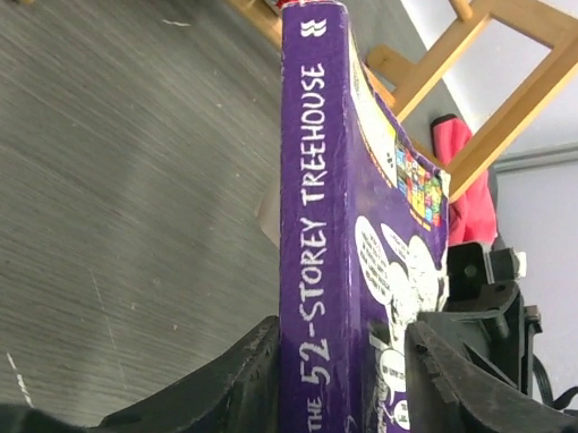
The gripper tips — how far from the purple book? Tell me briefly.
5 cm in a straight line.
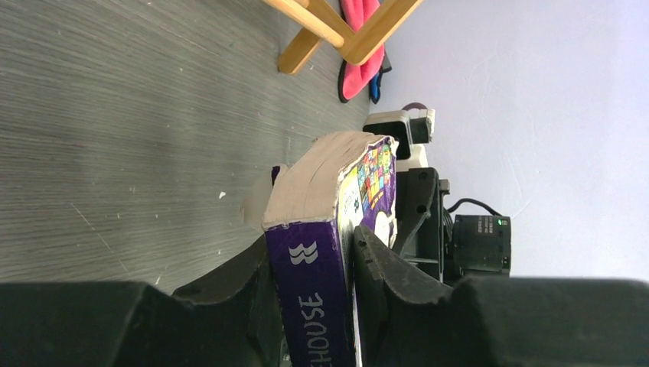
The gripper tips — how far from the larger purple book? Tell me briefly.
5 cm in a straight line.
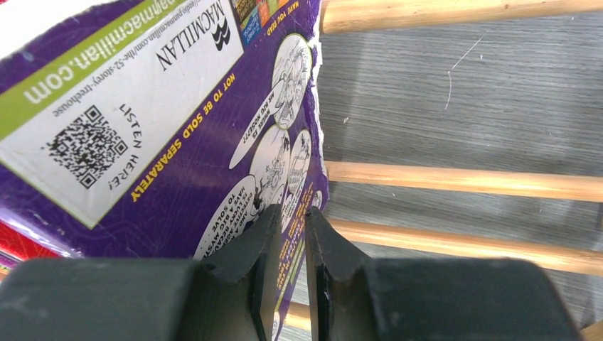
The gripper tips — how far from the purple paperback book @ (162, 134)? Tell me briefly.
8 cm in a straight line.
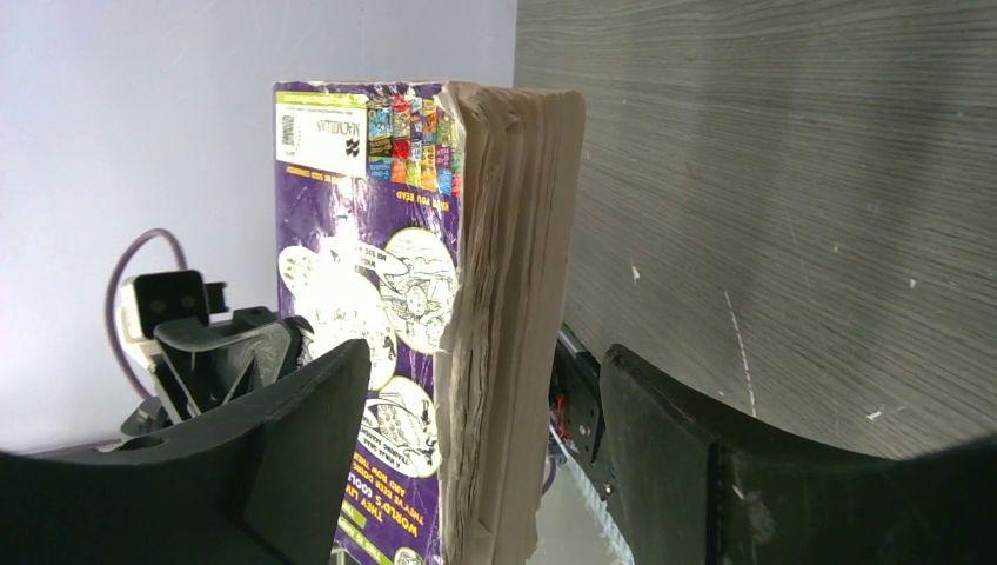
The gripper tips — how far from the purple paperback book? Tell me briefly.
8 cm in a straight line.
